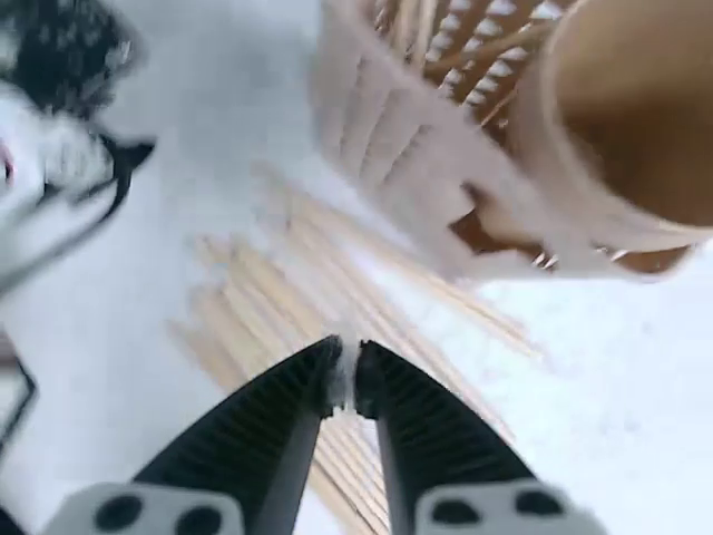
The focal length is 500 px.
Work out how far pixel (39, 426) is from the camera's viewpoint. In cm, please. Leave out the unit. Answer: 29.2
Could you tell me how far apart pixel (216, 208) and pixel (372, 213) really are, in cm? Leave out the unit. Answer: 9.7
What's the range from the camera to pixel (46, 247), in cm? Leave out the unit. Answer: 29.7
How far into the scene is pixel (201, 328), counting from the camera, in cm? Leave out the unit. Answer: 30.7
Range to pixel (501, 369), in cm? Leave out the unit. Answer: 32.2
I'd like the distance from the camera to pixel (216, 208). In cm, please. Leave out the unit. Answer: 31.1
